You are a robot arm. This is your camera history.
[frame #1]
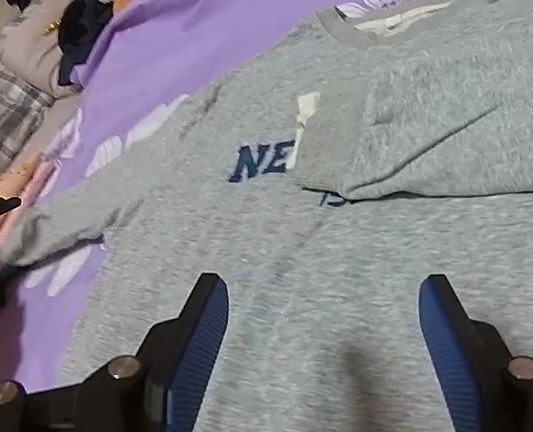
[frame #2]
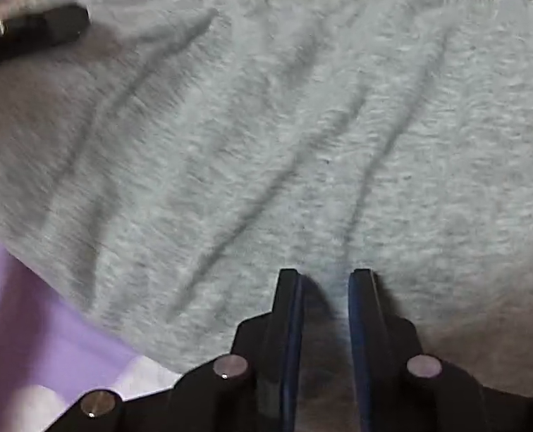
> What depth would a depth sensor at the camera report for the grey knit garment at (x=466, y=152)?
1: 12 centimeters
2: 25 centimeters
1: 12 centimeters
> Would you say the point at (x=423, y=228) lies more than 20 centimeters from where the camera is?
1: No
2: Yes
1: No
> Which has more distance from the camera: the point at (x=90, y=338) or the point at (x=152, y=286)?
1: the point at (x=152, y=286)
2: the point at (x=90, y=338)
2: the point at (x=90, y=338)
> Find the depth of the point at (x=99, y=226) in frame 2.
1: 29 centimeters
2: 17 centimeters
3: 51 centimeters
2: 17 centimeters
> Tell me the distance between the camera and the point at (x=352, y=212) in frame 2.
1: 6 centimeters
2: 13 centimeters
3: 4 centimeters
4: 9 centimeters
2: 13 centimeters
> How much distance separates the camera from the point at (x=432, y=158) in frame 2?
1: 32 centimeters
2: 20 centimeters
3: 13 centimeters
3: 13 centimeters
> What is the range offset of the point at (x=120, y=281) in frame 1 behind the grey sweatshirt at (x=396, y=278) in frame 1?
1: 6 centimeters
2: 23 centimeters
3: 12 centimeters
3: 12 centimeters
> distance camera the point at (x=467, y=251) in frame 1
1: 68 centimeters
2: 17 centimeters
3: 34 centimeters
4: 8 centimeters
2: 17 centimeters
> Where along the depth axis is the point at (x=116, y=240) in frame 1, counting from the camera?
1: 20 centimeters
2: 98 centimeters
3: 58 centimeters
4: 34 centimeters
4: 34 centimeters
